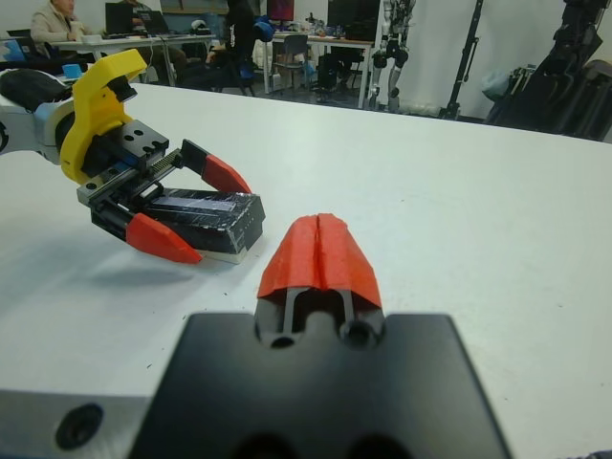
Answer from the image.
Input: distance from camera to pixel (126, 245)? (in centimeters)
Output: 25.4 centimeters.
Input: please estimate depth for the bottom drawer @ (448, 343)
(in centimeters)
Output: No bottom drawer visible.
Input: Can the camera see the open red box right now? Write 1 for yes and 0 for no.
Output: 0
